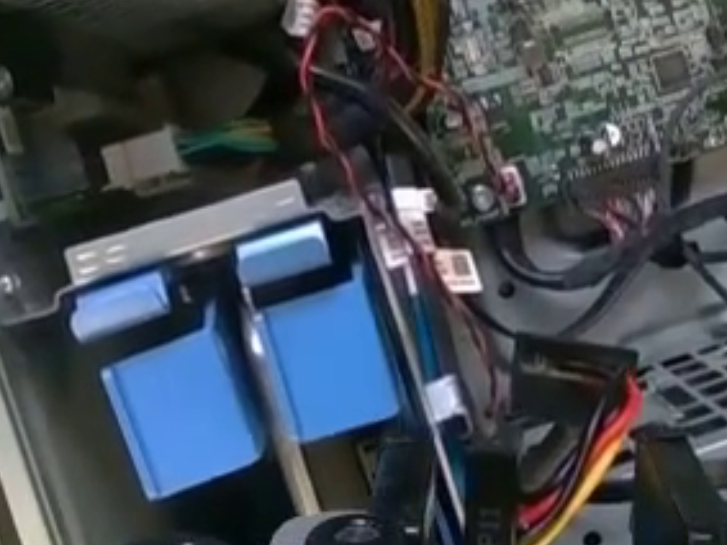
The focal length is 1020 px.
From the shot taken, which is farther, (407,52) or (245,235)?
(407,52)

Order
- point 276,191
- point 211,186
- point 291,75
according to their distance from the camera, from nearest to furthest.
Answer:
1. point 276,191
2. point 211,186
3. point 291,75

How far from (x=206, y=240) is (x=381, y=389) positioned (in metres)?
0.042

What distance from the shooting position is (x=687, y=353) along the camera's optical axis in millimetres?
333

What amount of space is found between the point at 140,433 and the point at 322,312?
0.039m

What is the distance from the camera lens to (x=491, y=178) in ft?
1.055

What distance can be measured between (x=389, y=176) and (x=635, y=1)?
108 mm

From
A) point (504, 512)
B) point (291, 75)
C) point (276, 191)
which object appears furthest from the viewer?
point (291, 75)

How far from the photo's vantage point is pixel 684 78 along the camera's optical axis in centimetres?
31.9

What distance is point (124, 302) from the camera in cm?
18.7

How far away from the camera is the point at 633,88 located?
1.051ft

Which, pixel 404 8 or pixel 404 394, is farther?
pixel 404 8

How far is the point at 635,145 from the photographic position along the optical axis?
12.68 inches

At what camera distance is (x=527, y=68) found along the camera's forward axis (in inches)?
12.48

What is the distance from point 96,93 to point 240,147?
0.037 metres

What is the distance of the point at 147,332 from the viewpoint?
19.5 centimetres

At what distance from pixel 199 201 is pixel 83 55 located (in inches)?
1.73

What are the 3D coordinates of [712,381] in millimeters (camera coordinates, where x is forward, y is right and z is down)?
(297, 103, 32)

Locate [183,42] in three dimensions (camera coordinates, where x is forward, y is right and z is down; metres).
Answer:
(0.306, -0.054, -0.069)

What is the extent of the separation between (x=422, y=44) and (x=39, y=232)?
109 mm

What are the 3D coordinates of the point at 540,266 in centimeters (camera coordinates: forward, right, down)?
(33.3, 5.8, -0.2)

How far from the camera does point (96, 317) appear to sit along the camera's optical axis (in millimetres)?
186
